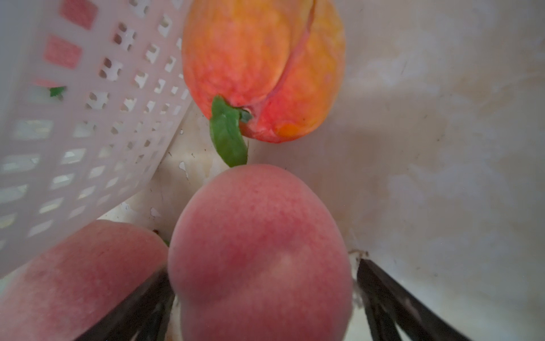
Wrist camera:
approach-axis distance from the fingertips to the orange peach at pixel (264, 50) (centimeters):
1
the orange peach at pixel (264, 50) up/down from approach axis (gripper frame) (centimeters):
9 up
